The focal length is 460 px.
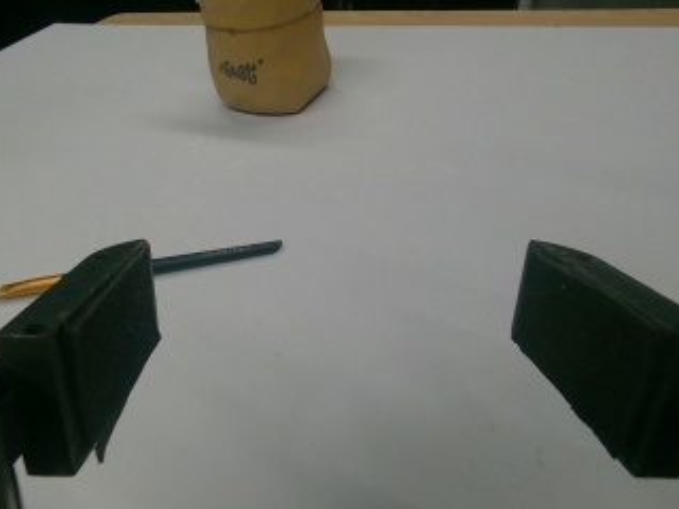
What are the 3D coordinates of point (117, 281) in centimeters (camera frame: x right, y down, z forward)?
(-3.9, 0.5, 7.8)

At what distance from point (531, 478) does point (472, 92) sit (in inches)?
9.36

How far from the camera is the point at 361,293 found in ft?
0.638

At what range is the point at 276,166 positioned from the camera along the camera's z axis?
27.2 cm

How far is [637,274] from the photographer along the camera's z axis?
0.185m

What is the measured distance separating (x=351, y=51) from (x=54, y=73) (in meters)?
0.311

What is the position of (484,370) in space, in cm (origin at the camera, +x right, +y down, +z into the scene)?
(5.0, 4.0, 16.4)

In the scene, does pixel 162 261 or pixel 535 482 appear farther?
pixel 162 261

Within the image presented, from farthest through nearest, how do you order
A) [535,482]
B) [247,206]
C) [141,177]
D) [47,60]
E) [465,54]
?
[47,60] → [465,54] → [141,177] → [247,206] → [535,482]

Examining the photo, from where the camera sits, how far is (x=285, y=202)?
245 millimetres

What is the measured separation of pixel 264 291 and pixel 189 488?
0.084 m

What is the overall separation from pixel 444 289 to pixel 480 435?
61 mm

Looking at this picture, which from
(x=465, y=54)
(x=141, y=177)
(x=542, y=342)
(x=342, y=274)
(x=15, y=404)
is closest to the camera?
(x=15, y=404)

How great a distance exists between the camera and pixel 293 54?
0.285 metres

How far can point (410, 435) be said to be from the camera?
0.493ft

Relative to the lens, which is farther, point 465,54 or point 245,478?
point 465,54

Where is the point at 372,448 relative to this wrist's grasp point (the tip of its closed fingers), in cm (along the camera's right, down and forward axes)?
(1.2, 5.6, 3.6)

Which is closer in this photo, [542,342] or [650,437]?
[650,437]

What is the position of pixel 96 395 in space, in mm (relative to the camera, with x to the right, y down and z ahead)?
(-39, 23, 70)

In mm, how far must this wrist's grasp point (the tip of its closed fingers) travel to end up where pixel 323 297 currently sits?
83

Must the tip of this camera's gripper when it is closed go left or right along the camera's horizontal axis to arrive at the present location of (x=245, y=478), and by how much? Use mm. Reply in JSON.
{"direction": "left", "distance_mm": 29}

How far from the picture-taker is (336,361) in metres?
0.173

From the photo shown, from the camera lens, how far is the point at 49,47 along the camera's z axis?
509 mm

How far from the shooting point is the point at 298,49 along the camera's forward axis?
285mm

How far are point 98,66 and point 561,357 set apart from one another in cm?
49.5

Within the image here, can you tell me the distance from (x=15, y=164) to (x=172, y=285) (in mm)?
210

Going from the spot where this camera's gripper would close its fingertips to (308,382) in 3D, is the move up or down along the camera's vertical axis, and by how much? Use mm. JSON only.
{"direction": "down", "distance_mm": 40}
